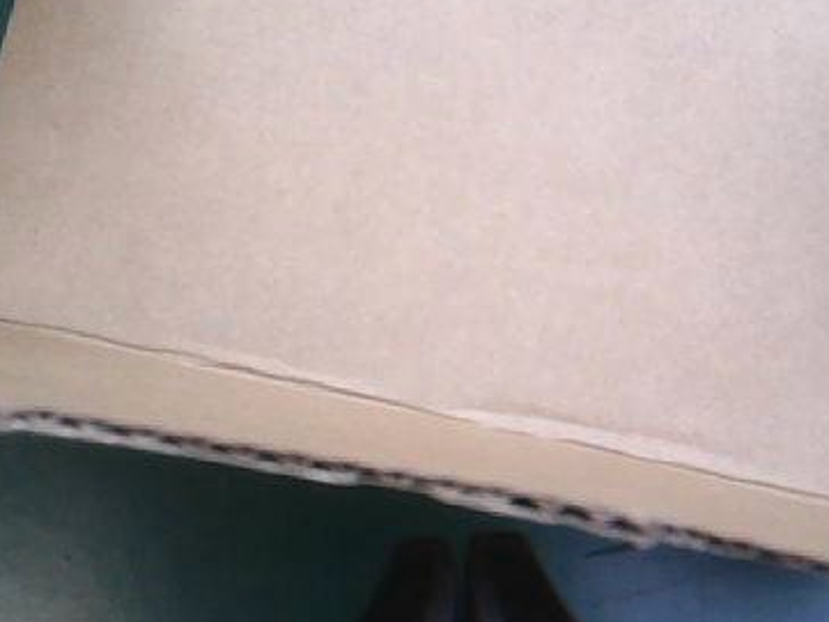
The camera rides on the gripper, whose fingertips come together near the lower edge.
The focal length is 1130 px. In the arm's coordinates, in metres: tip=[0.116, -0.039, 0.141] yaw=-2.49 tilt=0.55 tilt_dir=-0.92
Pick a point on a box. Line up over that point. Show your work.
Box: pixel (536, 170)
Spot straight below the gripper: (459, 587)
Gap right in the image ≈ 0.016 m
Gap up in the image ≈ 0.072 m
Image right, in the arm's axes = (cos(yaw), sin(yaw)) = (cos(-2.49), sin(-2.49)) = (-0.795, -0.606)
Image up, in the arm's axes = (-sin(yaw), cos(yaw)) = (0.606, -0.795)
Move = gap right × image right + gap up × image up = 0.016 × (-0.795, -0.606) + 0.072 × (0.606, -0.795) = (0.031, -0.067) m
New position = tip + move = (0.116, -0.039) + (0.031, -0.067) = (0.147, -0.106) m
Length of the move = √(0.031² + (-0.067)²) = 0.074 m
Lined up before the move (within 0.02 m)? 0.074 ≥ 0.02, so no
